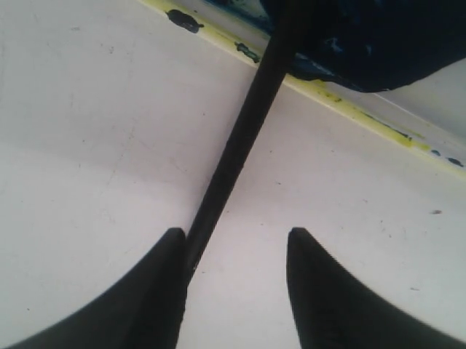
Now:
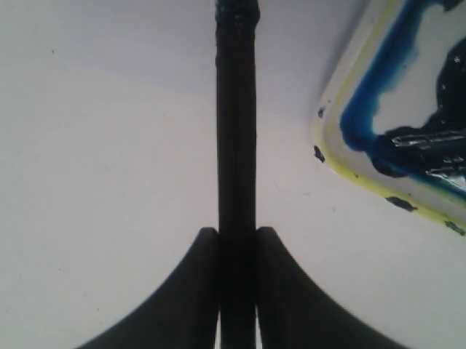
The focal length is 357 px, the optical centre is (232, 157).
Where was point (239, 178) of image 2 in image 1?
moved
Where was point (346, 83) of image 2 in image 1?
out of view
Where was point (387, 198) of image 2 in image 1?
[168, 13]
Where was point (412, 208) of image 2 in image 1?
[197, 25]
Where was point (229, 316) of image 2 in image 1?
moved
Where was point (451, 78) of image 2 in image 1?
out of view
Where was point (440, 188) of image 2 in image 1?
[231, 11]
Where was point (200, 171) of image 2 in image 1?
out of view
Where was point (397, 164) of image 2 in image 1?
out of view
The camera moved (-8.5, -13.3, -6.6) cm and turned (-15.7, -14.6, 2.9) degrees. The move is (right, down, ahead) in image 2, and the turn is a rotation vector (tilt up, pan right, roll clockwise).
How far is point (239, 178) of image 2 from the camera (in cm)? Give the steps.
Match in image 1: it moved, so can't triangulate
Depth by eye ≈ 10.1 cm
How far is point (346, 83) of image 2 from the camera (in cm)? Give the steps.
Match in image 1: out of view, so can't triangulate
Depth by eye ≈ 20.1 cm
